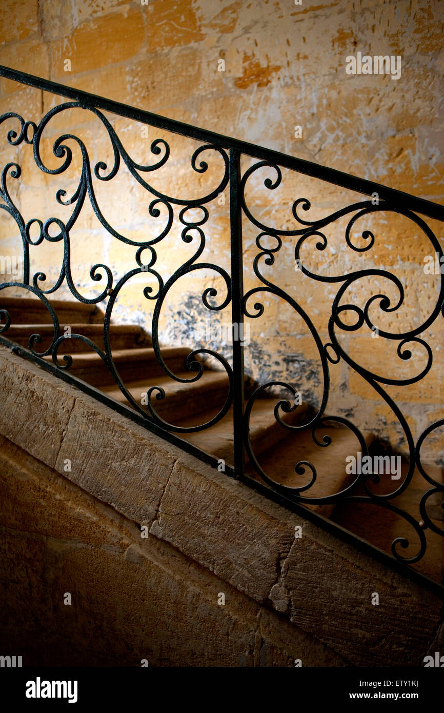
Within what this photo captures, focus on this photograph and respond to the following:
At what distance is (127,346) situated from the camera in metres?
3.06

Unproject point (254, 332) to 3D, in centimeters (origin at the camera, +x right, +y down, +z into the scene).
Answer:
(21, -16, 294)

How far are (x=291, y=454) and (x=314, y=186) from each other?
165cm

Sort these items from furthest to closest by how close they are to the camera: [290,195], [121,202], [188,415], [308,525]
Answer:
[121,202] > [290,195] > [188,415] > [308,525]

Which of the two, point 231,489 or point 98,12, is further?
point 98,12

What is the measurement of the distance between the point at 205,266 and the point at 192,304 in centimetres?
169

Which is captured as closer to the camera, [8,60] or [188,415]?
[188,415]

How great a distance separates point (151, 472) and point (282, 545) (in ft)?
1.56

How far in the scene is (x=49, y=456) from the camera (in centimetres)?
160

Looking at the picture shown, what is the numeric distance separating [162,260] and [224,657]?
2.42 metres

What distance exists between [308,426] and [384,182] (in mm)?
1863

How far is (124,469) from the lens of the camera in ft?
4.95

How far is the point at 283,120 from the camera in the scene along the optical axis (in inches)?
111

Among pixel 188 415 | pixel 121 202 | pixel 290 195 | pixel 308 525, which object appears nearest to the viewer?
pixel 308 525

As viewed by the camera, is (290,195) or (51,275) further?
(51,275)

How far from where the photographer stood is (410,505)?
1981mm

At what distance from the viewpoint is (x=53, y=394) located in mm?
1585

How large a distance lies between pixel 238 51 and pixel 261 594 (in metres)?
3.14

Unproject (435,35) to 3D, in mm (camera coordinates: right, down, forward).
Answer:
(1165, -1750, 2441)

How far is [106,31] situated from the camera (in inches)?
132

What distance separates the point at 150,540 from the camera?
1.54m

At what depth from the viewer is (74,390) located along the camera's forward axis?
1.60m

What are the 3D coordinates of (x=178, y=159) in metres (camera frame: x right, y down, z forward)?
(-0.30, -1.37, 3.12)
